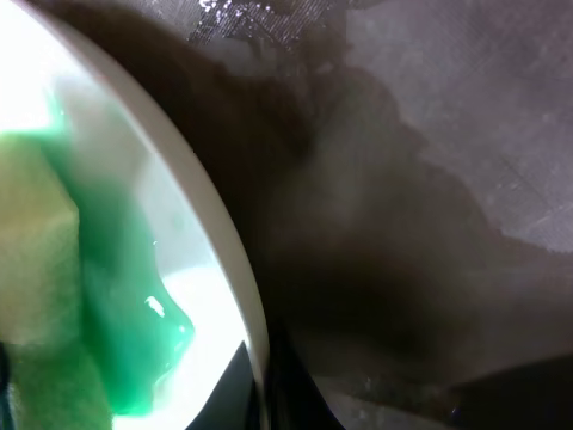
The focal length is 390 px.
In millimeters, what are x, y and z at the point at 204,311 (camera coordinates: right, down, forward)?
(-21, 24, 97)

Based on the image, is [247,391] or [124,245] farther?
[124,245]

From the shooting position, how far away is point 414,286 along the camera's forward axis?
7.6 cm

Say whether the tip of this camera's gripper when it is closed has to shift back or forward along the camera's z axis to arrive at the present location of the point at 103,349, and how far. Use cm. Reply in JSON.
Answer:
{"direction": "forward", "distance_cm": 2.0}

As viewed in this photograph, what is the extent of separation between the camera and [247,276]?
88 millimetres

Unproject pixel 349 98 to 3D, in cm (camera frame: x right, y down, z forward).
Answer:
(1.1, -2.1, 7.0)

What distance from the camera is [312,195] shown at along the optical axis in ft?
0.26

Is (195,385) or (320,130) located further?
(195,385)

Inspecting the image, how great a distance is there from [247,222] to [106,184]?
0.04 m

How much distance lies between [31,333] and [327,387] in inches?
3.10

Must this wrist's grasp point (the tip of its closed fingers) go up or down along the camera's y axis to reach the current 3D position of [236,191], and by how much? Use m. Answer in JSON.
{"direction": "up", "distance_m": 0.040}

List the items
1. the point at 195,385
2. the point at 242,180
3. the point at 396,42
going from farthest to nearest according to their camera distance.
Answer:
the point at 195,385 > the point at 242,180 > the point at 396,42

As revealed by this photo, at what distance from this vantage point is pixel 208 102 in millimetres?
82

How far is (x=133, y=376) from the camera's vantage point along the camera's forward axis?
0.376 feet

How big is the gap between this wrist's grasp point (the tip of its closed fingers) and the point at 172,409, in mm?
43

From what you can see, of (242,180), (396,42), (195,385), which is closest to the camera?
(396,42)

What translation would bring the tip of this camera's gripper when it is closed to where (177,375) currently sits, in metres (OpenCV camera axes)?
(-0.026, 0.011, 0.014)

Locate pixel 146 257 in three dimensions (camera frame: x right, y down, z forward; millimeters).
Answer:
(-37, 11, 99)

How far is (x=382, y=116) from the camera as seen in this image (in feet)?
0.22

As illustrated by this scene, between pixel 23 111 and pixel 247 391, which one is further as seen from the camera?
pixel 23 111

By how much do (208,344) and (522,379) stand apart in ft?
0.23

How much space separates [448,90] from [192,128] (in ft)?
0.17

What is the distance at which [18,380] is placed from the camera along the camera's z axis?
0.10 metres

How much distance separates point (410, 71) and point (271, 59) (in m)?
0.03

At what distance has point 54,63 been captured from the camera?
9.3cm

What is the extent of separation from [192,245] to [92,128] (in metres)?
0.04

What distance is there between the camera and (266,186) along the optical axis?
3.25 inches
